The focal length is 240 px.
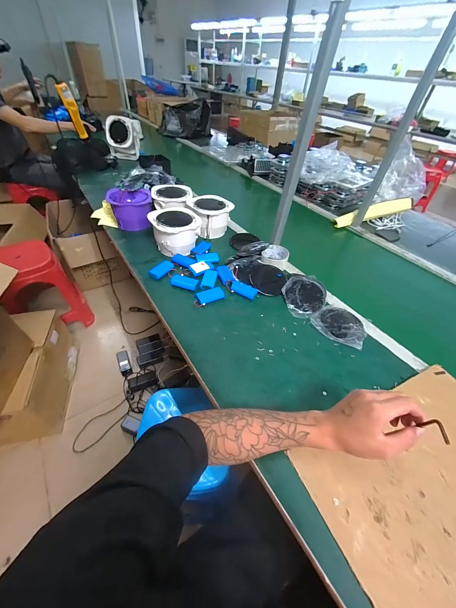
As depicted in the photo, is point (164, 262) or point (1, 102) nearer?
point (164, 262)

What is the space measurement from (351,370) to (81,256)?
5.247ft

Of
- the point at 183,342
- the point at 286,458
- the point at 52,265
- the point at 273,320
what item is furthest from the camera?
the point at 52,265

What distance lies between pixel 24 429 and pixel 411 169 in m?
1.967

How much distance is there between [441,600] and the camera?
0.906 ft

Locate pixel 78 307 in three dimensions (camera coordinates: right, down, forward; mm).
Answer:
(-880, 23, 1387)

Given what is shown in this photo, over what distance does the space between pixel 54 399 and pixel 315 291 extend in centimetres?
119.2

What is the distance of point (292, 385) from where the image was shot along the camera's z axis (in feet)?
1.481

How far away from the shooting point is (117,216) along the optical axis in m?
0.791

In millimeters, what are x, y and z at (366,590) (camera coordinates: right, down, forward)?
(163, 337, 277)

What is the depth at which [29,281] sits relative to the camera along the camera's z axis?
3.941 ft

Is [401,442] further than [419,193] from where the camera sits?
No

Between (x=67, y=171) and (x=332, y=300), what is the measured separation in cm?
140.6

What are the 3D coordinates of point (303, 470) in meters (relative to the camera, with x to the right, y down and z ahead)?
(0.114, 0.252, 0.355)

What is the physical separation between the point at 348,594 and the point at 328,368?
30.7 cm

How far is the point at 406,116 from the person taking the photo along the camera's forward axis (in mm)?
712

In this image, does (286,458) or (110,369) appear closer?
(286,458)

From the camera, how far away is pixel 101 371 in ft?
4.162

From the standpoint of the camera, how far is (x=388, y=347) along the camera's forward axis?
543 mm

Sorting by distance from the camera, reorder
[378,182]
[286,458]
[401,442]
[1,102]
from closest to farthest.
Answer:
[401,442], [286,458], [378,182], [1,102]

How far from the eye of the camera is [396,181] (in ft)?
3.349

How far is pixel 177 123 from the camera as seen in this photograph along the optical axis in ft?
6.527

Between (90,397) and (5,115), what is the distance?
2.009 m
